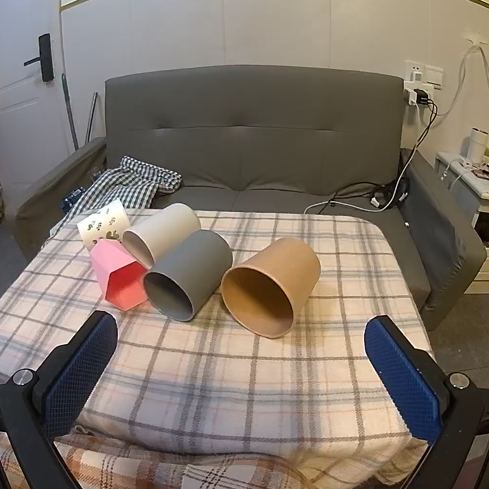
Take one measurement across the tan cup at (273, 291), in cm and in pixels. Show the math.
Real size: about 11.2 cm
Opposite edges: (233, 316), (319, 264)
Apparent size = sqrt((319 - 233)^2 + (316 - 264)^2) = 100 px
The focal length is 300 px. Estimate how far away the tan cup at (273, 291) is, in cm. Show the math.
Depth = focal length * real size / apparent size = 300 * 11.2 / 100 = 33.6 cm
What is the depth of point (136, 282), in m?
0.342
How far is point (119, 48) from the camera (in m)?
1.013
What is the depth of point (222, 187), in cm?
109.5
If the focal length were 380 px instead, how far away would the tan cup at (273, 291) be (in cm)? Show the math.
Depth = focal length * real size / apparent size = 380 * 11.2 / 100 = 42.6 cm
